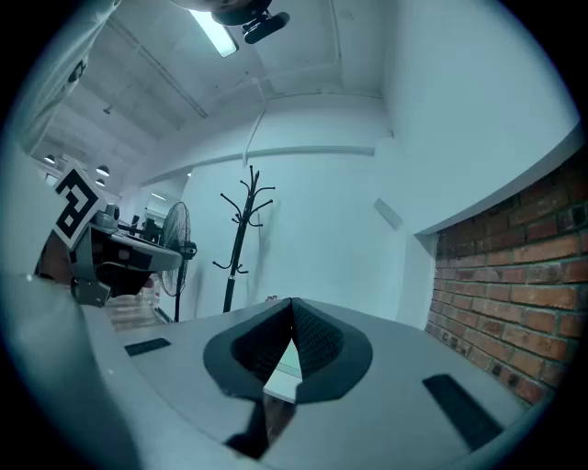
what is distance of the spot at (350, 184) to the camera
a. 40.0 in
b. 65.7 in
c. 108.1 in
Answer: a.
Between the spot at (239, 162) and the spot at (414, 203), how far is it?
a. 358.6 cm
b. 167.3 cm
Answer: b.
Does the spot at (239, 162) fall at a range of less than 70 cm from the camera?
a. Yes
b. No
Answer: b.
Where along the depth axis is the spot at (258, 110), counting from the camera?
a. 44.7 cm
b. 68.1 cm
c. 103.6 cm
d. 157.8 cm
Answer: d.
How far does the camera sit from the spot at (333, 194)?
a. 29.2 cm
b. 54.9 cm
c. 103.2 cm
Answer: c.
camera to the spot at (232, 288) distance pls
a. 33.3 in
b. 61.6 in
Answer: a.
